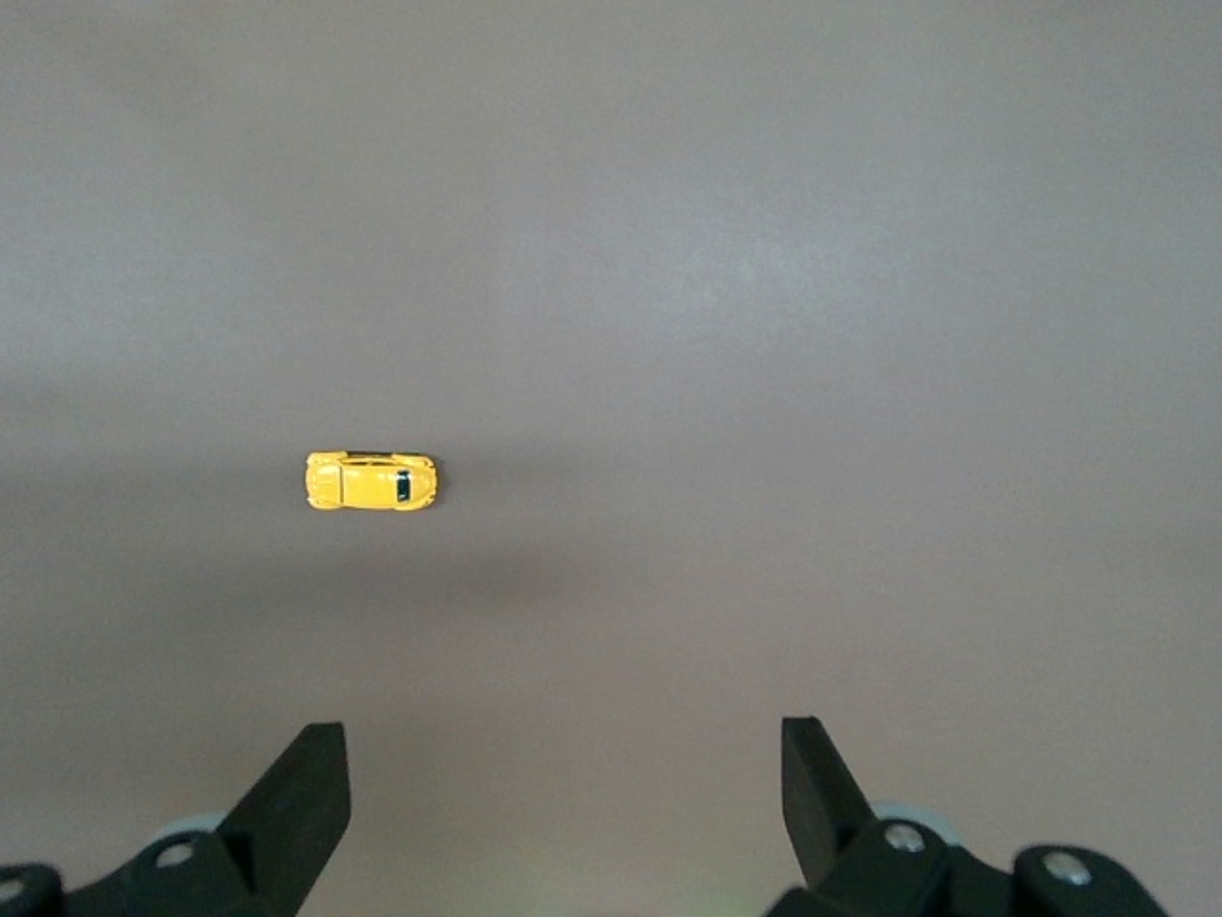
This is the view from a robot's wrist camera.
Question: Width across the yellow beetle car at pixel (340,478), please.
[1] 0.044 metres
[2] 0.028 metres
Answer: [1] 0.044 metres

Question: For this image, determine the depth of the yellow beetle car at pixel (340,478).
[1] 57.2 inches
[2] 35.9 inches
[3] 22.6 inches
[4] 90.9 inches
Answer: [3] 22.6 inches

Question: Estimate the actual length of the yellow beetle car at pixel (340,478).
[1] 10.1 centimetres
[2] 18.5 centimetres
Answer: [1] 10.1 centimetres

